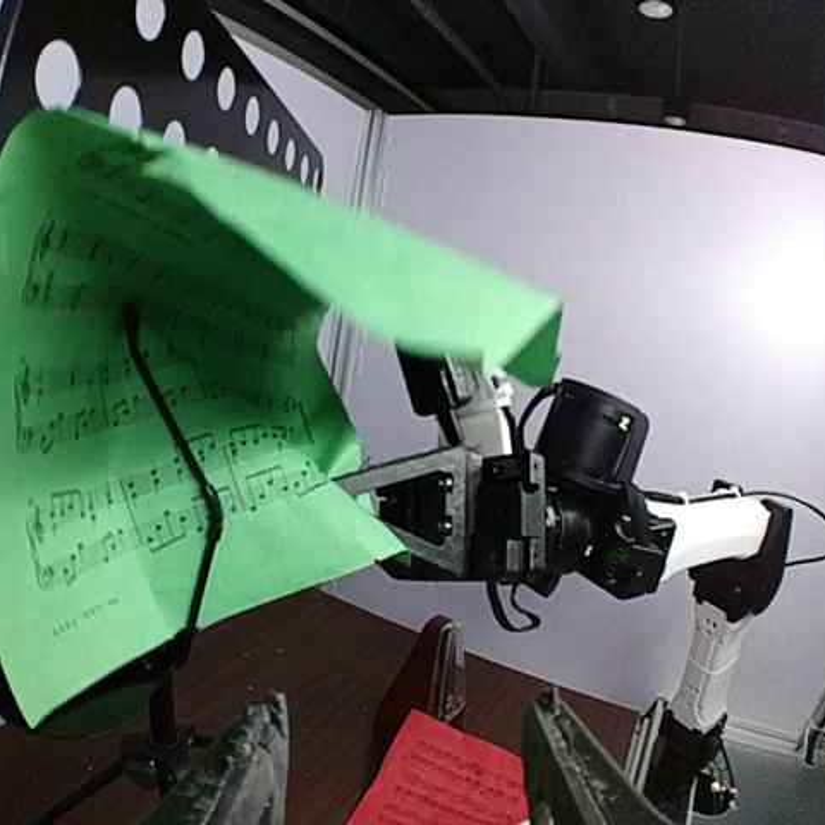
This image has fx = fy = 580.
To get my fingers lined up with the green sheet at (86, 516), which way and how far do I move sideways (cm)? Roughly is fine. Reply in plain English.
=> I'd say 10 cm left.
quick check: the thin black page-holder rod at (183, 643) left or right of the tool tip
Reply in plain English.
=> Confirmed: left.
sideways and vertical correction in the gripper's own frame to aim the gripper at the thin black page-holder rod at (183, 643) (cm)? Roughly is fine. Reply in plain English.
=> You'd move 8 cm left and 7 cm down.
